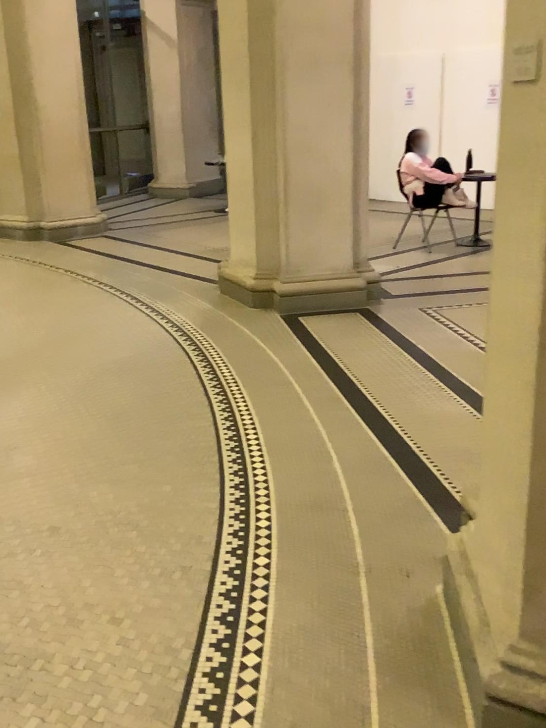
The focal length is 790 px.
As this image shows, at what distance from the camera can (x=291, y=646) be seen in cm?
231

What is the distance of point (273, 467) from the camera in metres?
3.41

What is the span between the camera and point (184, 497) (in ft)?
10.4

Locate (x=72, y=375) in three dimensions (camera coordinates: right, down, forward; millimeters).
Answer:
(-1167, 63, 4599)

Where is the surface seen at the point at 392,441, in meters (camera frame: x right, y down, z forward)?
(0.55, 0.36, 3.62)

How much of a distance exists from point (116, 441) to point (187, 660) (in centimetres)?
161

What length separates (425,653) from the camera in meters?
2.24

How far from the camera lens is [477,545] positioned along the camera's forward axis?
2.25 meters

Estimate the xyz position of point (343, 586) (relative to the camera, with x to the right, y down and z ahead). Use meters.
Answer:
(0.23, 0.73, 2.59)

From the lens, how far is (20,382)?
4.51 m

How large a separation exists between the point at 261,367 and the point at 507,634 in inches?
112

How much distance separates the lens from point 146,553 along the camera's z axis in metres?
2.80

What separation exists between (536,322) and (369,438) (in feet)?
6.71

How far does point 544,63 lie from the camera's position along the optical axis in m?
1.58

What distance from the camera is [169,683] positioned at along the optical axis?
2178 millimetres
